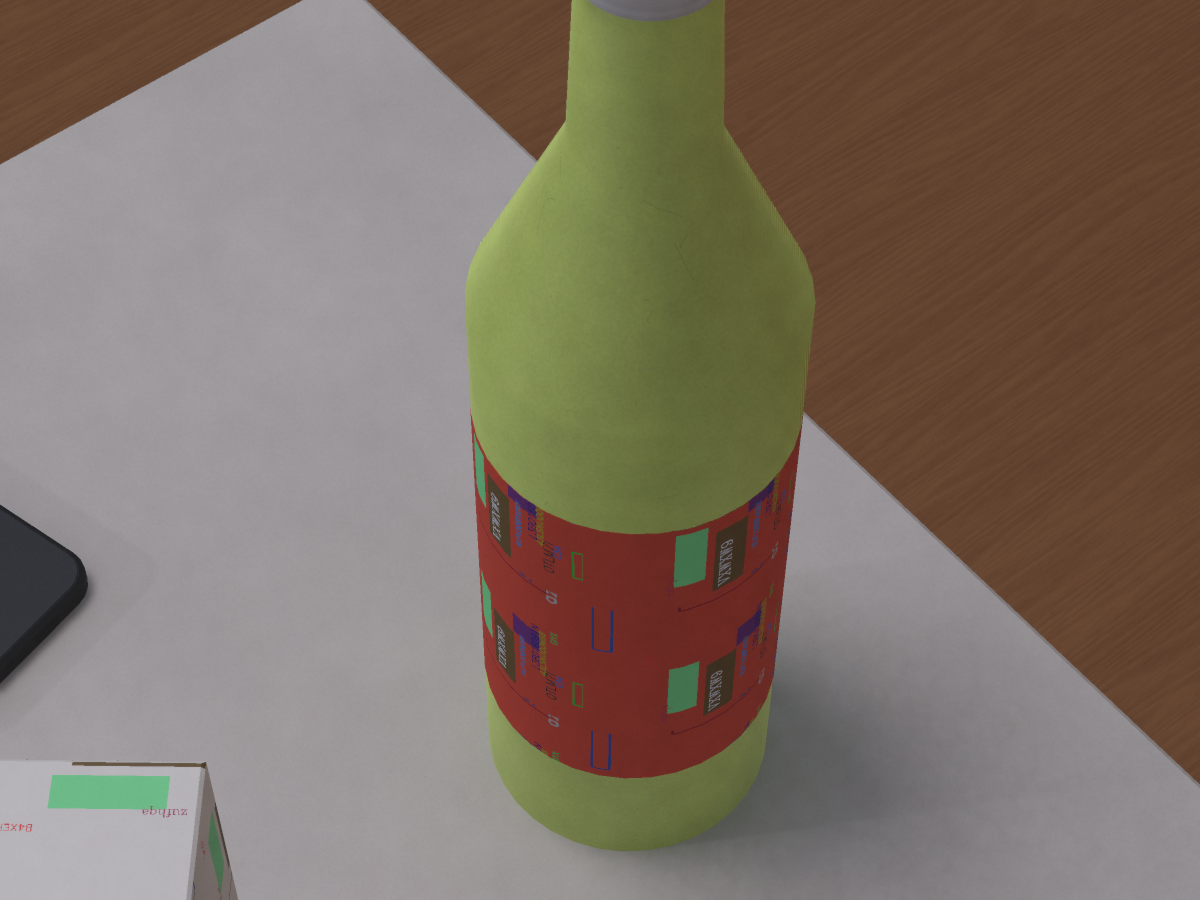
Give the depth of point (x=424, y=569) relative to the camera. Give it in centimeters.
75.7
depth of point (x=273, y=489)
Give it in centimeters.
77.3
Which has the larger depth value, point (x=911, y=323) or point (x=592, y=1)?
point (x=911, y=323)
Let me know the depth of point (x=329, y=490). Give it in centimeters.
77.3
